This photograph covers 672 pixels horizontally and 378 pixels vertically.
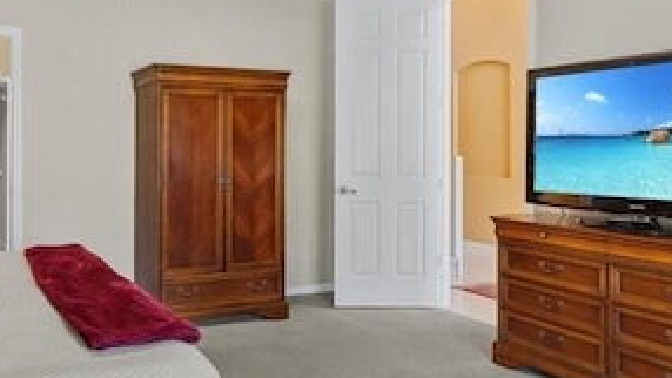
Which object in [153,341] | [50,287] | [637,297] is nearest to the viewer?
[153,341]

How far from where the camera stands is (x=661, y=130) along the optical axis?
10.7 ft

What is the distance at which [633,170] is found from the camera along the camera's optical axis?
133 inches

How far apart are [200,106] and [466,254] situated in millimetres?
4006

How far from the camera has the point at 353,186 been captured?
5.13 m

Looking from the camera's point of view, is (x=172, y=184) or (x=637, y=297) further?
(x=172, y=184)

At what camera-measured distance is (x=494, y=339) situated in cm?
433

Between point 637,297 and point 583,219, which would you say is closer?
point 637,297

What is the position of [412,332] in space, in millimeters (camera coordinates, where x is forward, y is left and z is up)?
(4435, -448, -902)

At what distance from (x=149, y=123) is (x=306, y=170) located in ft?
4.91

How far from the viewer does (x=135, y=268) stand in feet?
15.3

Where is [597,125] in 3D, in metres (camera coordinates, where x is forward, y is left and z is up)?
(3.53, -1.25, 0.32)

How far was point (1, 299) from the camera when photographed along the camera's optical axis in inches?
85.0

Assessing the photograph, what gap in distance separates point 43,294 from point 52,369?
832mm

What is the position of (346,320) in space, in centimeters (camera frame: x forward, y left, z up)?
(468, -4, -89)

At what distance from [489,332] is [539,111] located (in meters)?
1.49

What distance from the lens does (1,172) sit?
6.58 metres

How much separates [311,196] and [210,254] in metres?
1.28

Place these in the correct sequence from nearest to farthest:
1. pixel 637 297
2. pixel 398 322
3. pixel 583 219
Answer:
pixel 637 297 → pixel 583 219 → pixel 398 322

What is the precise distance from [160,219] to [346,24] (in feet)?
6.74

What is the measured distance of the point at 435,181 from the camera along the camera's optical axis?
5.10 meters

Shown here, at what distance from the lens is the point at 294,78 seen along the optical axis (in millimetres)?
5339
